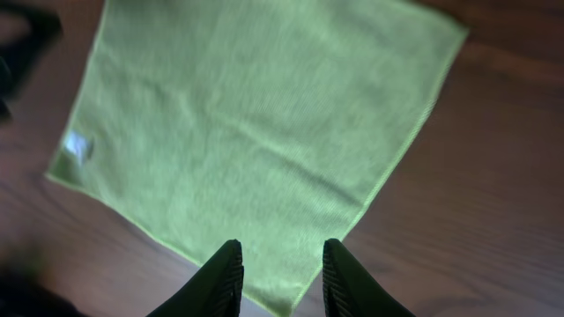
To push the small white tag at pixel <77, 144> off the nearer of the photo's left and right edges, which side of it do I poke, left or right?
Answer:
Right.
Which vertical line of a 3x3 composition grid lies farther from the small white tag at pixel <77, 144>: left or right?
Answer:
Right.
